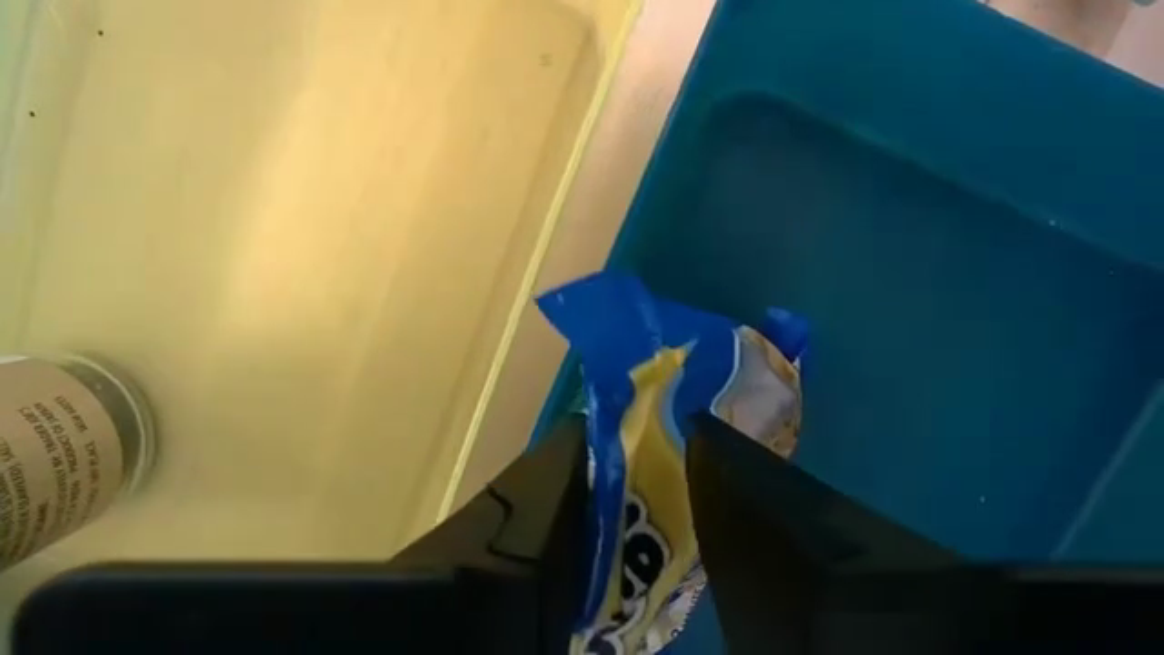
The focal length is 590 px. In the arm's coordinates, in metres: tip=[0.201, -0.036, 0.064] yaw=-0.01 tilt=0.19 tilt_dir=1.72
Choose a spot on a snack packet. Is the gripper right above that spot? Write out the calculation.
Snack packet: at (641, 477)
Where the gripper would land: (641, 435)
Error right in the image ≈ -0.001 m
Error up in the image ≈ 0.000 m
Image right, in the arm's axes = (cos(yaw), sin(yaw)) = (cos(-0.01), sin(-0.01)) = (1.000, -0.010)
Image up, in the arm's axes = (-sin(yaw), cos(yaw)) = (0.010, 1.000)
Move = error right × image right + error up × image up = -0.001 × (1.000, -0.010) + 0.000 × (0.010, 1.000) = (-0.001, 0.000) m
New position = tip + move = (0.201, -0.036) + (-0.001, 0.000) = (0.200, -0.036) m
Distance to move = √((-0.001)² + 0.000²) = 0.001 m
Lined up (within 0.02 m)? 0.001 < 0.02, so yes
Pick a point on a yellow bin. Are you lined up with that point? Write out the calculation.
Yellow bin: at (311, 237)
Where the gripper would land: (641, 435)
Error right in the image ≈ -0.100 m
Error up in the image ≈ 0.037 m
Image right, in the arm's axes = (cos(yaw), sin(yaw)) = (cos(-0.01), sin(-0.01)) = (1.000, -0.010)
Image up, in the arm's axes = (-sin(yaw), cos(yaw)) = (0.010, 1.000)
Move = error right × image right + error up × image up = -0.100 × (1.000, -0.010) + 0.037 × (0.010, 1.000) = (-0.100, 0.038) m
New position = tip + move = (0.201, -0.036) + (-0.100, 0.038) = (0.101, 0.002) m
Distance to move = √((-0.100)² + 0.038²) = 0.107 m
Lined up (within 0.02 m)? 0.107 ≥ 0.02, so no
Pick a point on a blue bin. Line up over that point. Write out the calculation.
Blue bin: at (910, 346)
Where the gripper would land: (641, 435)
Error right in the image ≈ 0.089 m
Error up in the image ≈ 0.002 m
Image right, in the arm's axes = (cos(yaw), sin(yaw)) = (cos(-0.01), sin(-0.01)) = (1.000, -0.010)
Image up, in the arm's axes = (-sin(yaw), cos(yaw)) = (0.010, 1.000)
Move = error right × image right + error up × image up = 0.089 × (1.000, -0.010) + 0.002 × (0.010, 1.000) = (0.089, 0.001) m
New position = tip + move = (0.201, -0.036) + (0.089, 0.001) = (0.290, -0.035) m
Distance to move = √(0.089² + 0.001²) = 0.089 m
Lined up before the move (within 0.02 m)? 0.089 ≥ 0.02, so no
